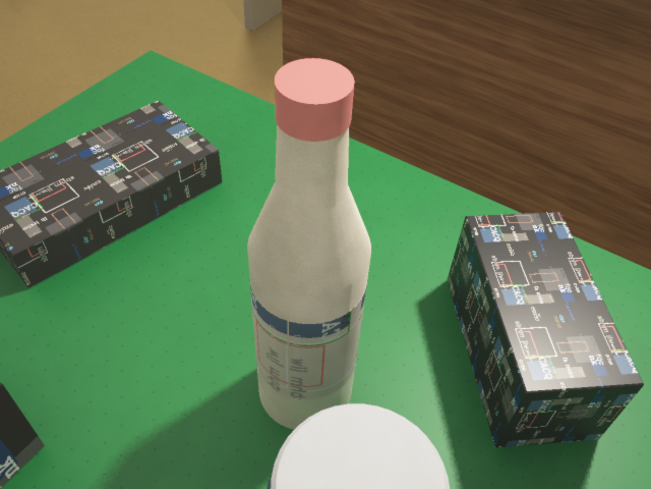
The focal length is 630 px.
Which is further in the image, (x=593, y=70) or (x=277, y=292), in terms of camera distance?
(x=593, y=70)

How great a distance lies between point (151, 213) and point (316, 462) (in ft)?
1.02

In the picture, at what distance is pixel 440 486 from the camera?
9.07 inches

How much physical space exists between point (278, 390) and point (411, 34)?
550mm

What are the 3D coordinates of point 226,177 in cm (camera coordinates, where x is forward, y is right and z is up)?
(53.8, -8.5, 5.7)

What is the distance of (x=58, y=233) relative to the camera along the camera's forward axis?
17.38 inches

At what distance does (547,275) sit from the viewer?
0.39 metres

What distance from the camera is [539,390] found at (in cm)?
33.5

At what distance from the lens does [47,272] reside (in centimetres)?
45.5

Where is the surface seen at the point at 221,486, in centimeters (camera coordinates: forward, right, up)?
(36.4, -6.0, -14.0)

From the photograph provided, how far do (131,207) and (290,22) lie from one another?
1.606ft

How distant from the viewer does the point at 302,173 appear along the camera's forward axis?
0.25m

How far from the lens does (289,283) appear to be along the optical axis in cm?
28.4

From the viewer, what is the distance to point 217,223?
502mm

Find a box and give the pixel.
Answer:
(537, 331)

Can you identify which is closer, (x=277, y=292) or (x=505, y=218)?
(x=277, y=292)

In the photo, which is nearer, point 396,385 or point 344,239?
point 344,239

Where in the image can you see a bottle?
(308, 250)

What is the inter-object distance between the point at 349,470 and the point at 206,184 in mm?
335
